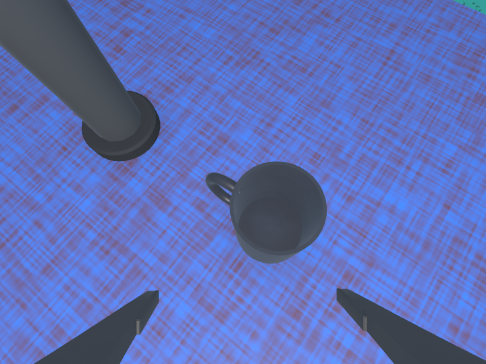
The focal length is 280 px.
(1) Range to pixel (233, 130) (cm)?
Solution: 35.4 centimeters.
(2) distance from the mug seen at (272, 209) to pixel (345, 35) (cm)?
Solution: 27.6 centimeters.
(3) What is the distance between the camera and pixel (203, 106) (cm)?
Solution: 36.6 centimeters.
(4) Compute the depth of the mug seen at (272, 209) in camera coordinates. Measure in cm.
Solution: 31.5 centimeters.
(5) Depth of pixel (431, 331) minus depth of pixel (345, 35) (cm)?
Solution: -12.5 centimeters.
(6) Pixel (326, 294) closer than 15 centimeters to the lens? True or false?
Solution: False.
